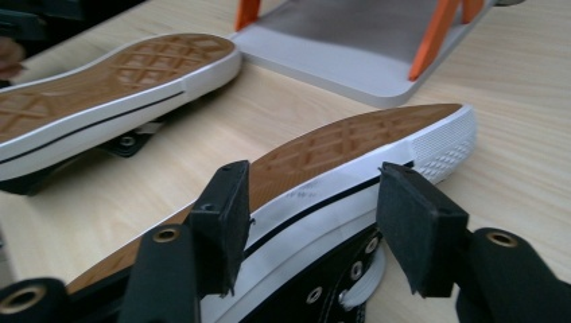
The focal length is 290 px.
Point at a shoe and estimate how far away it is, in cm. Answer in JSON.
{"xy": [66, 112], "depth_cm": 21.7}
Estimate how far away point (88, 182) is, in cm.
26.1
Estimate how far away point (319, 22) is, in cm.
34.8
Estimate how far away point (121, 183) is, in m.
0.252
